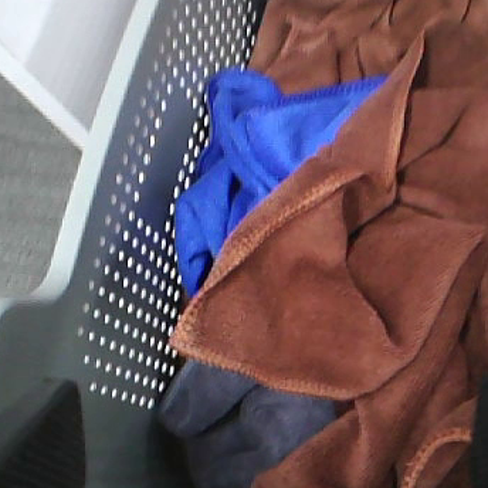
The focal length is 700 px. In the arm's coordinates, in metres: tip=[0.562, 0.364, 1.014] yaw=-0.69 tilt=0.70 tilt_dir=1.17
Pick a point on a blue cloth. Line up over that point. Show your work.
Blue cloth: at (251, 134)
Spot straight below the gripper: (363, 450)
Offset right in the picture ≈ -0.058 m
Offset up in the picture ≈ 0.160 m
Picture right, in the arm's axes = (cos(yaw), sin(yaw)) = (cos(-0.69), sin(-0.69)) = (0.771, -0.637)
Picture up, in the arm's axes = (-sin(yaw), cos(yaw)) = (0.637, 0.771)
Move = offset right * picture right + offset up * picture up = -0.058 * (0.771, -0.637) + 0.160 * (0.637, 0.771) = (0.057, 0.160) m
Goal = tip + move = (0.562, 0.364) + (0.057, 0.160) = (0.619, 0.524) m
Distance to move = sqrt(0.057^2 + 0.160^2) = 0.170 m
Already lined up (within 0.02 m)? 0.170 >= 0.02, so no
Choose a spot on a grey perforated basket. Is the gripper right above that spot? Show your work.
Grey perforated basket: at (129, 261)
Spot straight below the gripper: (363, 450)
Offset right in the picture ≈ -0.113 m
Offset up in the picture ≈ 0.087 m
Picture right, in the arm's axes = (cos(yaw), sin(yaw)) = (cos(-0.69), sin(-0.69)) = (0.771, -0.637)
Picture up, in the arm's axes = (-sin(yaw), cos(yaw)) = (0.637, 0.771)
Move = offset right * picture right + offset up * picture up = -0.113 * (0.771, -0.637) + 0.087 * (0.637, 0.771) = (-0.032, 0.139) m
Goal = tip + move = (0.562, 0.364) + (-0.032, 0.139) = (0.530, 0.503) m
Distance to move = sqrt((-0.032)^2 + 0.139^2) = 0.143 m
Lined up (within 0.02 m)? 0.143 >= 0.02, so no
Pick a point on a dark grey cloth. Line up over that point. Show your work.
Dark grey cloth: at (237, 431)
Spot straight below the gripper: (363, 450)
Offset right in the picture ≈ -0.066 m
Offset up in the picture ≈ 0.009 m
Picture right, in the arm's axes = (cos(yaw), sin(yaw)) = (cos(-0.69), sin(-0.69)) = (0.771, -0.637)
Picture up, in the arm's axes = (-sin(yaw), cos(yaw)) = (0.637, 0.771)
Move = offset right * picture right + offset up * picture up = -0.066 * (0.771, -0.637) + 0.009 * (0.637, 0.771) = (-0.045, 0.049) m
Goal = tip + move = (0.562, 0.364) + (-0.045, 0.049) = (0.517, 0.413) m
Distance to move = sqrt((-0.045)^2 + 0.049^2) = 0.067 m
Already lined up (within 0.02 m)? 0.067 >= 0.02, so no
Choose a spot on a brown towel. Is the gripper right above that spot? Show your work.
Brown towel: at (420, 277)
Spot straight below the gripper: (363, 450)
Offset right in the picture ≈ 0.025 m
Offset up in the picture ≈ 0.067 m
Picture right, in the arm's axes = (cos(yaw), sin(yaw)) = (cos(-0.69), sin(-0.69)) = (0.771, -0.637)
Picture up, in the arm's axes = (-sin(yaw), cos(yaw)) = (0.637, 0.771)
Move = offset right * picture right + offset up * picture up = 0.025 * (0.771, -0.637) + 0.067 * (0.637, 0.771) = (0.062, 0.036) m
Goal = tip + move = (0.562, 0.364) + (0.062, 0.036) = (0.624, 0.400) m
Distance to move = sqrt(0.062^2 + 0.036^2) = 0.072 m
Lined up (within 0.02 m)? 0.072 >= 0.02, so no
